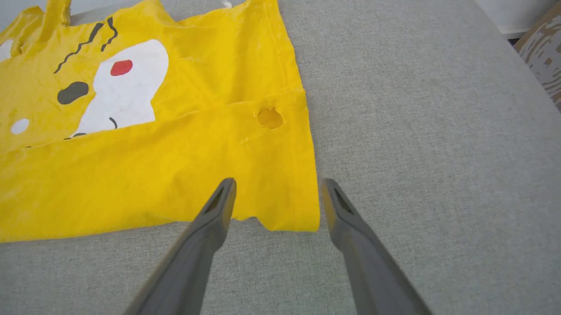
The z-distance from the camera to the surface at <254, 209> is 15 cm.
Of the surface at <211, 65> and the surface at <226, 149>, the camera is farther from the surface at <211, 65>.
The estimated depth of the surface at <466, 274> from the camera is 15 cm.
